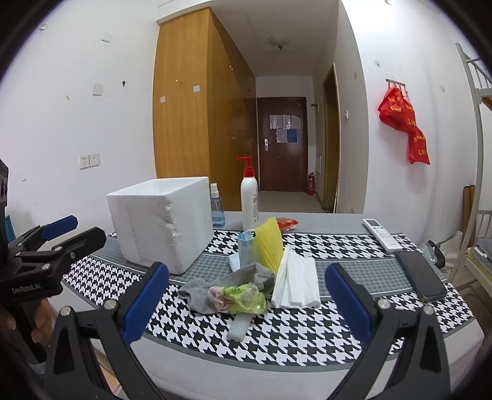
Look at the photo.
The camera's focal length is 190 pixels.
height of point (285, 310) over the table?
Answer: Its height is 0.0 cm.
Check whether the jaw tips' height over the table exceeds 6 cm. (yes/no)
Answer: Yes
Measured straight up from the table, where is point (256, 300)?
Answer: It's 4.1 cm up.
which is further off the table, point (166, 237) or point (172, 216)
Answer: Point (172, 216) is higher.
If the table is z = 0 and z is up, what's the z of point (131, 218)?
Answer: Its height is 11.5 cm.
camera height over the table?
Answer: The camera is at 22.6 cm.
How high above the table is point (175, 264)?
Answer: It's 2.7 cm up.
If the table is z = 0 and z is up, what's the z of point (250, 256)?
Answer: Its height is 6.5 cm.
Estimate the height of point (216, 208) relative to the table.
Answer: Its height is 5.2 cm.
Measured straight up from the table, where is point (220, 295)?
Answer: It's 3.8 cm up.
